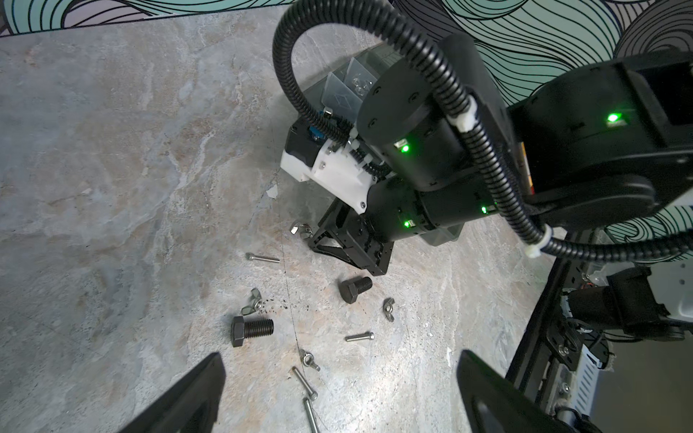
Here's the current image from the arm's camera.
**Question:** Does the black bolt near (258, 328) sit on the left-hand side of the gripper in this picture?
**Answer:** Yes

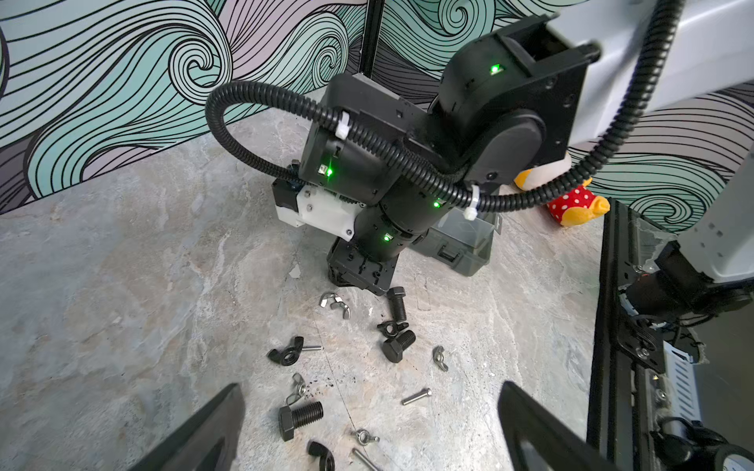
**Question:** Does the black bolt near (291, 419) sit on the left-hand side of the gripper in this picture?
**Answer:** Yes

